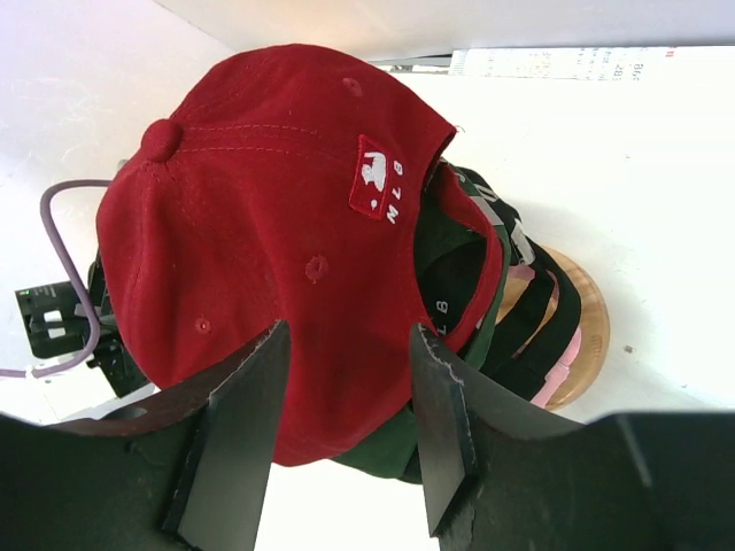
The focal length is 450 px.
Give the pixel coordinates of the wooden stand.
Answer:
(588, 327)

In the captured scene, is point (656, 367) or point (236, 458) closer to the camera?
point (236, 458)

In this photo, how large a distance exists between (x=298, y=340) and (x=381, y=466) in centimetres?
10.6

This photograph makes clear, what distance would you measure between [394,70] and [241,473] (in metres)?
0.61

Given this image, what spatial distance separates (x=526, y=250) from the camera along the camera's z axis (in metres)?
0.24

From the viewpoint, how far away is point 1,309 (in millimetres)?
697

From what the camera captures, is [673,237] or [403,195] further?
[673,237]

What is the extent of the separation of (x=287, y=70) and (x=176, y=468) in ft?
0.56

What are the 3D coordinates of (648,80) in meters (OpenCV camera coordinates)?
(0.244, -0.175, 0.387)

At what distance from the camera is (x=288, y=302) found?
0.17 m

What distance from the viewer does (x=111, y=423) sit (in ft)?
0.22

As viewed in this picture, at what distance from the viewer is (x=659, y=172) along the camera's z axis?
36.2cm

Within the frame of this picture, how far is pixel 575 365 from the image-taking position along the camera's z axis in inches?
14.12

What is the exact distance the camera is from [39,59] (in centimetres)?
62.9

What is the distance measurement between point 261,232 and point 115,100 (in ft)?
2.28

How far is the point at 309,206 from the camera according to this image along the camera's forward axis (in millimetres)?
174

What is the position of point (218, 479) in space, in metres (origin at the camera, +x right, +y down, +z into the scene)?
(-0.027, 0.035, 0.080)

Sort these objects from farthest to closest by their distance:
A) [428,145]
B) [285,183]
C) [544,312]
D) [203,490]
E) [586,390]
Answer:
[586,390] → [544,312] → [428,145] → [285,183] → [203,490]
